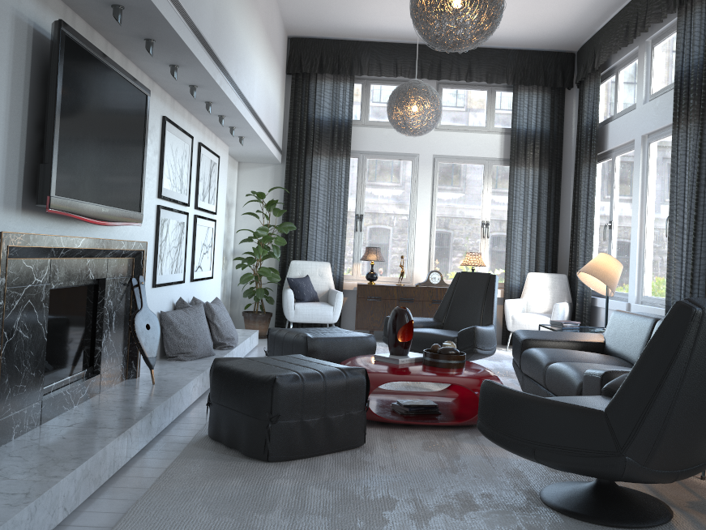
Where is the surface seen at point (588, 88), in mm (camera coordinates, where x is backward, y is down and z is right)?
(-7418, -1847, 2463)

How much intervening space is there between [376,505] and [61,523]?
1.06m

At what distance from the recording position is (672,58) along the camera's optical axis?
5.79m

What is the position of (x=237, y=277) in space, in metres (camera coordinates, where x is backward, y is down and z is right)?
(-8.05, 0.14, -1.28)

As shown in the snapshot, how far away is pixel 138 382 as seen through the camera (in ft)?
12.9

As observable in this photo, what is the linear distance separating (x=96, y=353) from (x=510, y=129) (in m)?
5.72

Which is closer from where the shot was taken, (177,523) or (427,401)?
(177,523)

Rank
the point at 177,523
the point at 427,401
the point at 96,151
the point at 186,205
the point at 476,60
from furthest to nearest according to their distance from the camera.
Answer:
the point at 476,60 > the point at 186,205 > the point at 427,401 > the point at 96,151 > the point at 177,523

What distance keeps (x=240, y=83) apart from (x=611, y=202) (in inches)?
154

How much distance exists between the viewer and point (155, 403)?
345cm

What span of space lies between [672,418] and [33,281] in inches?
92.2

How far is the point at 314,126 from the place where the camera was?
312 inches

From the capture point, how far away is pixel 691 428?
7.73 ft

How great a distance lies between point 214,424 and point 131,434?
1.54 ft

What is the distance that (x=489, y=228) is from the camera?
317 inches

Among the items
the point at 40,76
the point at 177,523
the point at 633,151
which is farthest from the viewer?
the point at 633,151

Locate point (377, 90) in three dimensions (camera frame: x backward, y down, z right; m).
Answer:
(-8.05, -1.97, 0.28)

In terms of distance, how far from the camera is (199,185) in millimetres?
5640

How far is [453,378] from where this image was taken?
12.5 feet

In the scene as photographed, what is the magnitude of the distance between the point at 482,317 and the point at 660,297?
4.92ft

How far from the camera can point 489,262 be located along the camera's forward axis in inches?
318

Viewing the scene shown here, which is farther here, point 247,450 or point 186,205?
point 186,205

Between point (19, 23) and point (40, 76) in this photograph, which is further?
point (40, 76)
